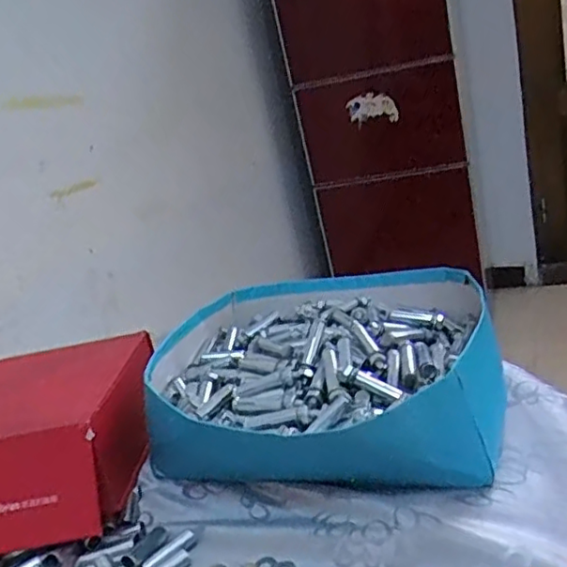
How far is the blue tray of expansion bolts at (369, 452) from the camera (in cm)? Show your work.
Opposite edges: (144, 377), (503, 377)
Real size ≈ 31.9 cm
Size in pixels = 503 − 144 = 359 px
Focal length ≈ 620 px
Distance from the camera = focal length × real size ÷ size in pixels = 620 × 31.9 ÷ 359 = 55.1 cm
